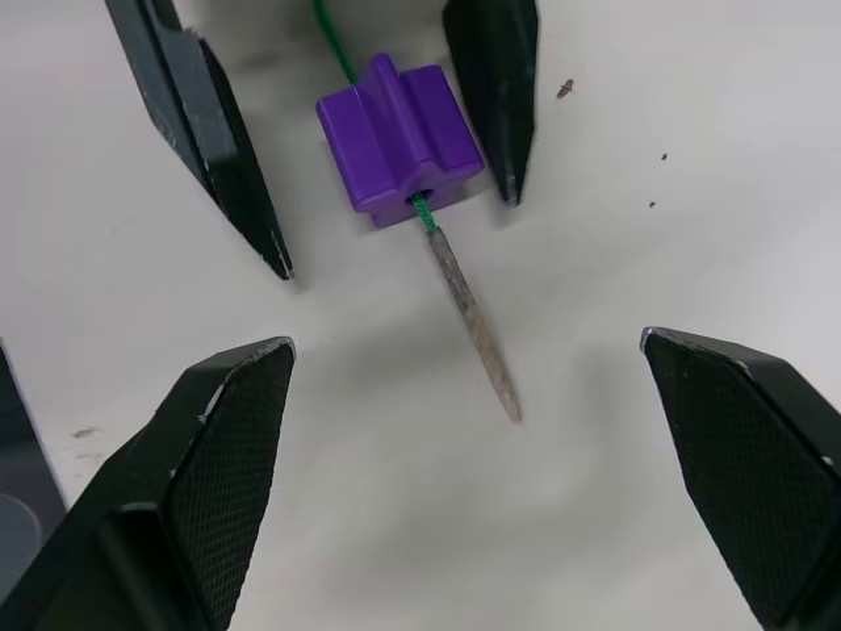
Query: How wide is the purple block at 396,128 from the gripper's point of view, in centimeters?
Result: 3.2 cm.
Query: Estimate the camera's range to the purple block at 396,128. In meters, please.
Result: 0.116 m.
